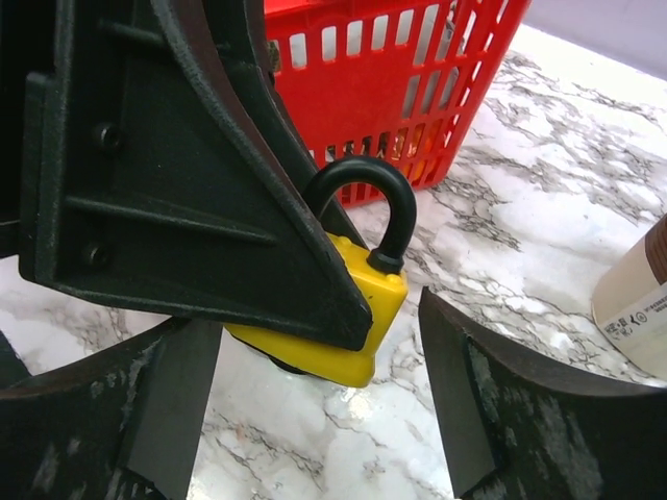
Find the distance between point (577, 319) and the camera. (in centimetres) 34.9 cm
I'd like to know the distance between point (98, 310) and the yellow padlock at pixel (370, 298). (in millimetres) 355 mm
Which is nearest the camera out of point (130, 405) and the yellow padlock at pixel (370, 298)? Point (130, 405)
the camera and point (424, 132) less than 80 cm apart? Yep
